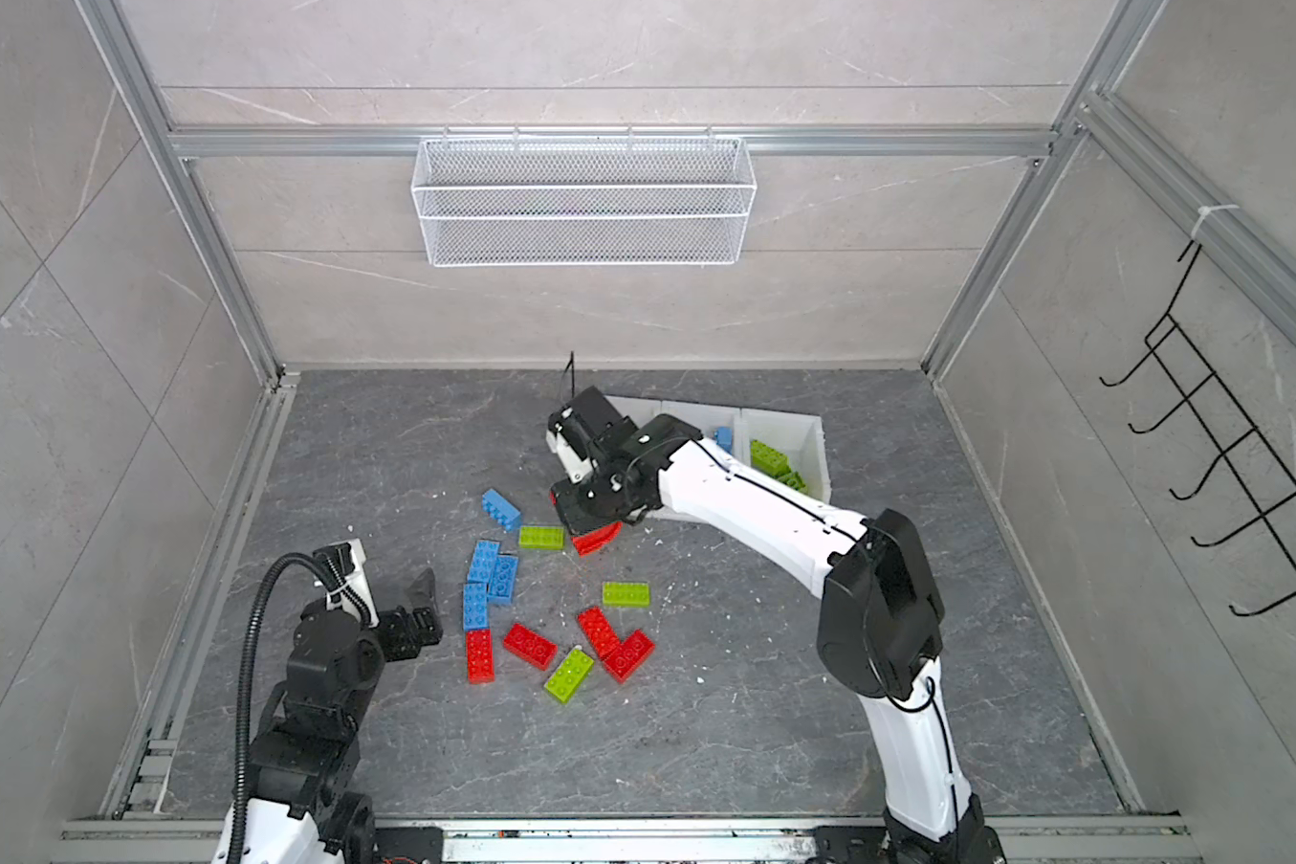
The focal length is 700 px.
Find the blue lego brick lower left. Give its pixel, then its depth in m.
(476, 592), 0.939 m
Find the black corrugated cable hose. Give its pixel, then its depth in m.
(304, 557), 0.626 m
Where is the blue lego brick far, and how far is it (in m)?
(505, 513), 1.011 m
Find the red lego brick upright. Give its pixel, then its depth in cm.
(480, 647), 89.4 cm
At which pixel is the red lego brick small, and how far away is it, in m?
(534, 648), 0.891 m
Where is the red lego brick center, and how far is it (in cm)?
(594, 623), 91.1 cm
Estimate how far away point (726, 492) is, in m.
0.60
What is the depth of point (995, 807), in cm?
79.7
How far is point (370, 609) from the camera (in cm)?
70.2
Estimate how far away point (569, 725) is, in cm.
84.9
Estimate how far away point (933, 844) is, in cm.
63.6
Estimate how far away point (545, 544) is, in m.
1.00
